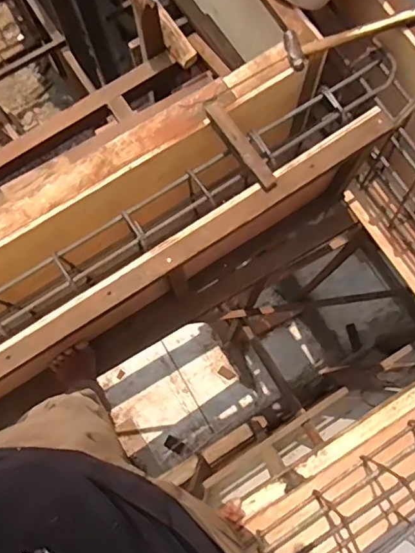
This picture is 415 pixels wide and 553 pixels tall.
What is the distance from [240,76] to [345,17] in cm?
29.0

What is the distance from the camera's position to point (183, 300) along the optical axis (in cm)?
132.2

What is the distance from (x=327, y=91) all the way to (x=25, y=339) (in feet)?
2.587

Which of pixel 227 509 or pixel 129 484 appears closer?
pixel 129 484

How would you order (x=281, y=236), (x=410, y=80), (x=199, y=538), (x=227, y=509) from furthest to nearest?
(x=281, y=236)
(x=227, y=509)
(x=410, y=80)
(x=199, y=538)

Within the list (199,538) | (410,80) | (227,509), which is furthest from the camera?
(227,509)

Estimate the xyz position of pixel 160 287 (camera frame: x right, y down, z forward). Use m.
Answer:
(-0.118, 0.029, 1.296)

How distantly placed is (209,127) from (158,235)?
0.238m

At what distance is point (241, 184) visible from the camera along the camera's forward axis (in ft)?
3.396

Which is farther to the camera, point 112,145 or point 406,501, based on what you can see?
point 406,501

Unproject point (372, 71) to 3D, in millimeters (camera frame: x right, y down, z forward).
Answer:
(366, -453, 1136)

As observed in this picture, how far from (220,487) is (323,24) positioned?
6.652 feet

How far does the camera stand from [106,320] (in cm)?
126.8

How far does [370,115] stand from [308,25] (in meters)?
0.236

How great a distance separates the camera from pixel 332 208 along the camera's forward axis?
1.414 m

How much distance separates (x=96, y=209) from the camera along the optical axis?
1.072 metres

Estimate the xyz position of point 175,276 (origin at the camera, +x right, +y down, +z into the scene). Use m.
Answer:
(-0.080, -0.001, 1.289)

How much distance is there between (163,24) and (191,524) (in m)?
1.386

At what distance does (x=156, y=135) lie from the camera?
1016 mm

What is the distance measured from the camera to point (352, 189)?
4.610 ft

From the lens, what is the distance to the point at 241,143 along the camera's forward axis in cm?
98.8

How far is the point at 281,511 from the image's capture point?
1.227 meters
